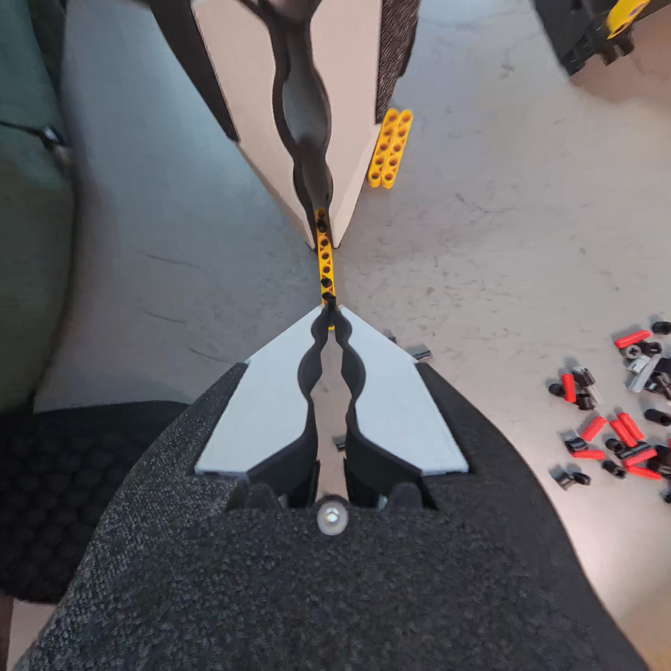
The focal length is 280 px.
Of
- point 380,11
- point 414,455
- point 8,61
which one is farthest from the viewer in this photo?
point 8,61

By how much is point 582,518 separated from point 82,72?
1.363 feet

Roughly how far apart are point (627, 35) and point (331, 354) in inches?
8.50

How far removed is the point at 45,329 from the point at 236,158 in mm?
162

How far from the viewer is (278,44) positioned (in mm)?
102

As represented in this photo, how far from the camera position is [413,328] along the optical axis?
0.172 meters

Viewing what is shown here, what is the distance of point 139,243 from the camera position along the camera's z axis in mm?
186

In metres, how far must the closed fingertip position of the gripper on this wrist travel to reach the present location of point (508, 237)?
0.109

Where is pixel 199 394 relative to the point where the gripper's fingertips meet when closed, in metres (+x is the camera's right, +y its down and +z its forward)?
(-0.091, 0.054, 0.036)

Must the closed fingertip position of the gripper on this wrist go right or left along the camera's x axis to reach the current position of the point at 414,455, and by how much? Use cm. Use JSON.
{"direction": "right", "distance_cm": 1.9}

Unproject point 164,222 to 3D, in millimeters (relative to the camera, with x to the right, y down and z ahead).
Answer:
(-111, -74, 183)

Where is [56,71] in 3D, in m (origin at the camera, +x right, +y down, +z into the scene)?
(-0.180, -0.171, 0.182)

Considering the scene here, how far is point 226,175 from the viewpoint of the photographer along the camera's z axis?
17.7cm

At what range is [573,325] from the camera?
0.162 m

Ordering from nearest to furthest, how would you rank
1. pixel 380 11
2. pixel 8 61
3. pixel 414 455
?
pixel 414 455 < pixel 380 11 < pixel 8 61

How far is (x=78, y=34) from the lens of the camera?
0.588 ft

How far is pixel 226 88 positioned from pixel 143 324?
0.147m

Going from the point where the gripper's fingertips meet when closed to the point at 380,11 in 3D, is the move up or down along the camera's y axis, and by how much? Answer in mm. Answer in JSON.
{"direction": "up", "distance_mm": 95}

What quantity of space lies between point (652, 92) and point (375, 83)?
6.38 inches

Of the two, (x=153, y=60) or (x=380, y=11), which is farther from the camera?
(x=153, y=60)

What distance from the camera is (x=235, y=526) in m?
0.050

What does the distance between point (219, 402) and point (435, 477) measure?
0.059m

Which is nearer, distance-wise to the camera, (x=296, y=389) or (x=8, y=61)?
(x=296, y=389)

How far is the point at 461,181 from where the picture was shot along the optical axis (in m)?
0.163

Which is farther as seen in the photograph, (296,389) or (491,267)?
(491,267)

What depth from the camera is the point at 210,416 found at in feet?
0.249

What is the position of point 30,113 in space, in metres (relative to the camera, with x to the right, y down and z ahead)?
(-0.171, -0.125, 0.158)
